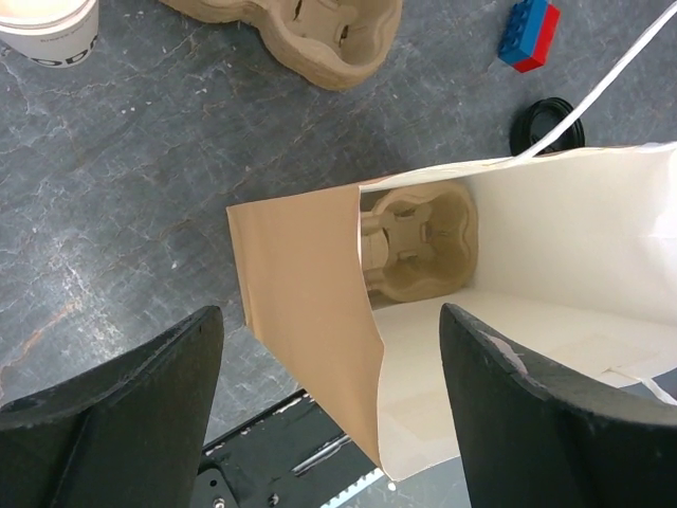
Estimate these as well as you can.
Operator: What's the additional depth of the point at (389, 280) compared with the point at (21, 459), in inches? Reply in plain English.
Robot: Seen from the camera, the point at (389, 280) lies further off than the point at (21, 459) by about 14.4 in.
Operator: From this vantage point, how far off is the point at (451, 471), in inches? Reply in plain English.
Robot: From where the picture was taken, the point at (451, 471) is about 20.6 in away.
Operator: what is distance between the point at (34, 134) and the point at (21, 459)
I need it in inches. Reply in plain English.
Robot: The point at (34, 134) and the point at (21, 459) sit about 14.6 in from each other.
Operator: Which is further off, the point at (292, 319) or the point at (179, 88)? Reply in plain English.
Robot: Of the point at (292, 319) and the point at (179, 88), the one with the larger depth is the point at (179, 88).
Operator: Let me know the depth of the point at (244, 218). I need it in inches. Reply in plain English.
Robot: From the lens, the point at (244, 218) is about 13.6 in away.
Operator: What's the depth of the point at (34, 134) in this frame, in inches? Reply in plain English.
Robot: From where the picture was taken, the point at (34, 134) is about 13.6 in away.
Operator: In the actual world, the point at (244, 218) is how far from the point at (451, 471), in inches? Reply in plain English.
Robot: The straight-line distance between the point at (244, 218) and the point at (451, 471) is 15.1 in.
